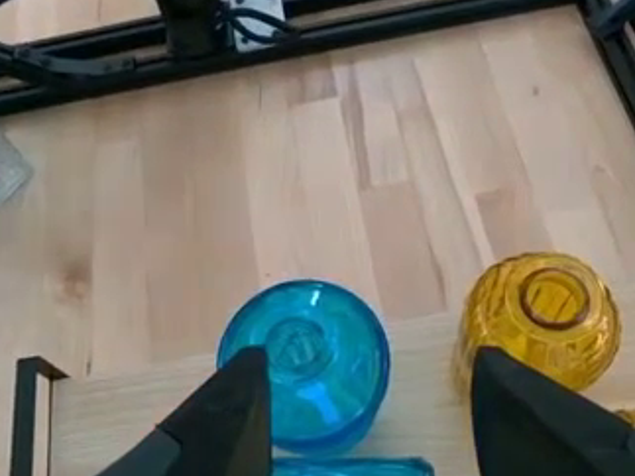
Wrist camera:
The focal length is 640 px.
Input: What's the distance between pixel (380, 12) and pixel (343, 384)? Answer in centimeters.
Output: 48.3
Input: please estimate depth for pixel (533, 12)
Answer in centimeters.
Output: 62.9
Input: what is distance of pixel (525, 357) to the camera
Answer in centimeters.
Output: 24.1
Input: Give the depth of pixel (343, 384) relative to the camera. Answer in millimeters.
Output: 244
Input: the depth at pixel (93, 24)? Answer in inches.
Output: 27.4
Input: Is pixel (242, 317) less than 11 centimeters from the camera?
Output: no
